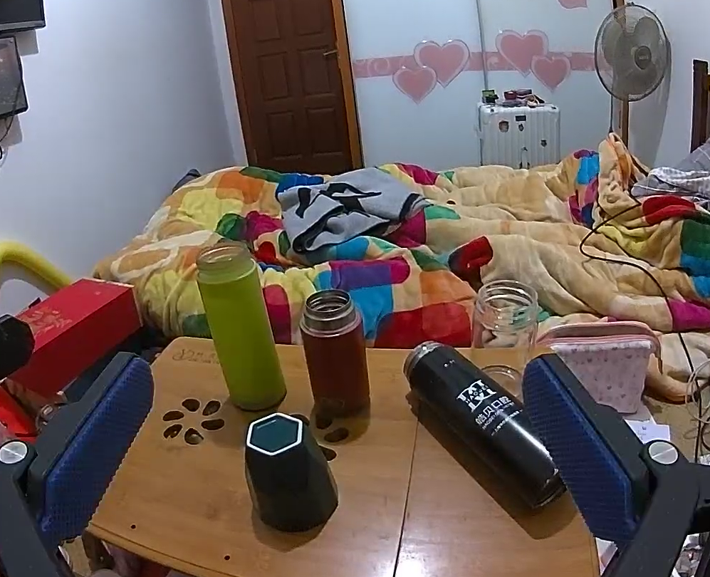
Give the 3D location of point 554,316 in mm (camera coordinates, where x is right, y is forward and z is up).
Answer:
(361, 741, -58)

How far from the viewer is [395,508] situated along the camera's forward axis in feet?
1.141

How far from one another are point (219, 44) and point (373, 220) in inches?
98.83

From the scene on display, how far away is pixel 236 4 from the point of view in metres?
2.528

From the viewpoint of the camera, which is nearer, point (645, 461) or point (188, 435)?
point (645, 461)

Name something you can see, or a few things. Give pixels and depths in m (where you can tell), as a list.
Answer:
- black flask [486,421]: 0.356 m
- clear jar [504,318]

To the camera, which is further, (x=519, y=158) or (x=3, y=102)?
(x=519, y=158)

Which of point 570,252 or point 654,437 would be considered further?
point 570,252

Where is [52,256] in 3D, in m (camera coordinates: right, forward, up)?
(-1.180, 1.426, 0.091)

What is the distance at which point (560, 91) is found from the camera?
1.997m

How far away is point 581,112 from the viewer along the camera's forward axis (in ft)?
6.637

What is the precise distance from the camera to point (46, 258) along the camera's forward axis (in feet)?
4.571

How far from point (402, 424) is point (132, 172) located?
6.569 ft

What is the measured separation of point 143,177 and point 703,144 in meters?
2.547

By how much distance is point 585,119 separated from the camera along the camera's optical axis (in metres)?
2.033

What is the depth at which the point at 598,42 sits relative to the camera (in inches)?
54.54

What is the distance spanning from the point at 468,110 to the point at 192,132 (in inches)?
65.81

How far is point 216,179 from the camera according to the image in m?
1.287
